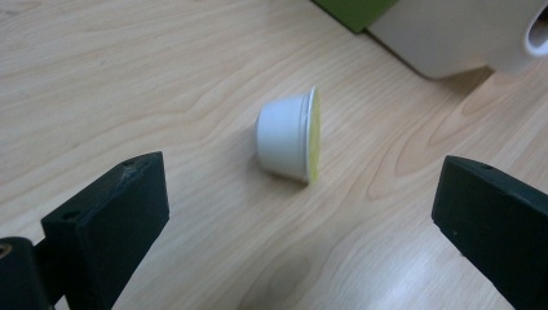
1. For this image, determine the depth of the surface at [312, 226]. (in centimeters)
15.4 cm.
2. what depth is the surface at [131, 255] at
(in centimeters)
7.1 cm.
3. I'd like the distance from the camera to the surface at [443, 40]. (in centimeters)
20.1 cm.
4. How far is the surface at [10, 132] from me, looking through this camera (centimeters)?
16.2 cm.
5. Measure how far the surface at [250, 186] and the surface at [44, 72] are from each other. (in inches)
6.3 in.
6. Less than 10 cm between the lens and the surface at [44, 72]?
Nope.
